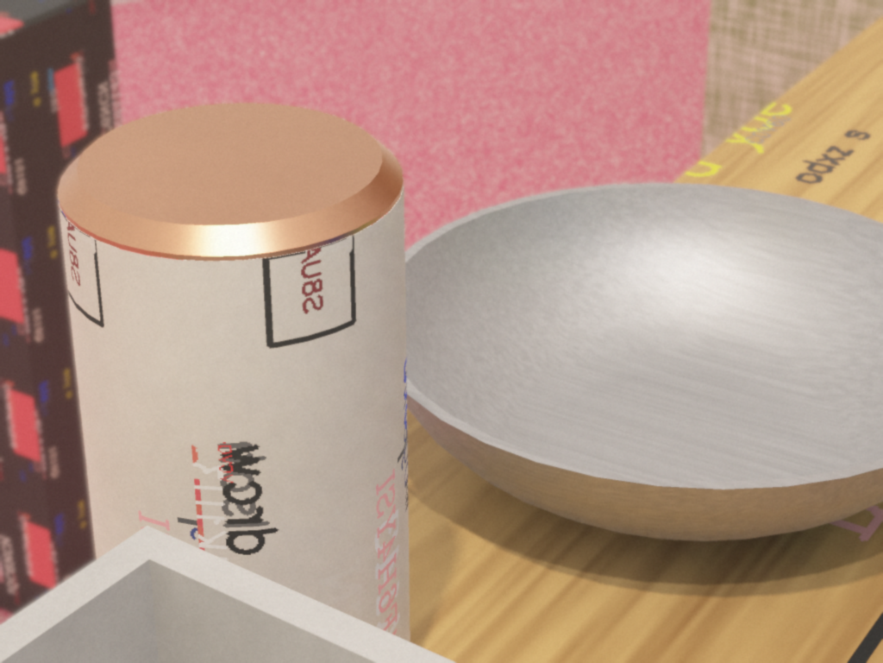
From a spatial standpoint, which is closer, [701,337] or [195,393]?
[195,393]

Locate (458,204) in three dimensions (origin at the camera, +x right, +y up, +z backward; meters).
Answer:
(0.023, 0.172, -2.627)

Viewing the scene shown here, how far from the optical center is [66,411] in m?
1.717

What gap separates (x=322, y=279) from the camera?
353 mm

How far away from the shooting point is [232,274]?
0.347m

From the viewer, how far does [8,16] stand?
5.111 ft

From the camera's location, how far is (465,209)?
261.2 centimetres

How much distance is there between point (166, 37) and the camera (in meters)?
3.195

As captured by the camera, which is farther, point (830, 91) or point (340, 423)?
point (830, 91)

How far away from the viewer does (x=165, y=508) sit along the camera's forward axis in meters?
0.374

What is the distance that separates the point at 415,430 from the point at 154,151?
0.162m

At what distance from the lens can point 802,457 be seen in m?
0.498

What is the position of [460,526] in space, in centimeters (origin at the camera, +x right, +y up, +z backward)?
(0.5, -4.8, -47.9)

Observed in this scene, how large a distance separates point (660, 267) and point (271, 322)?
0.226m

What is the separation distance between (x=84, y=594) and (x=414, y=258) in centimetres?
20.9

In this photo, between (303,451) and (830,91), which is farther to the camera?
(830,91)

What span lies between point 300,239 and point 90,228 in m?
0.039
